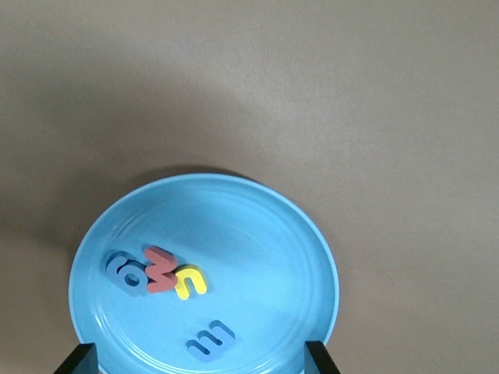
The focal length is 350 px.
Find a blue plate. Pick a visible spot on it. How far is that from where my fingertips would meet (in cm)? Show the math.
Where the fingertips would meet: pixel (201, 346), depth ≈ 16.4 cm
Blue plate: pixel (217, 350), depth ≈ 28.5 cm
Ahead = object depth - fingertip depth = 28.5 - 16.4 = 12.1 cm
Right of the fingertips ≈ 0.5 cm
Down from the fingertips ≈ 4.8 cm
Straight-line distance = √(ahead² + right² + down²) = √(12.1² + 0.5² + 4.8²) = 13.0 cm
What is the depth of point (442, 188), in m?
0.259
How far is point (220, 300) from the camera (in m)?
0.276
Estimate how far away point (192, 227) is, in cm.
25.8
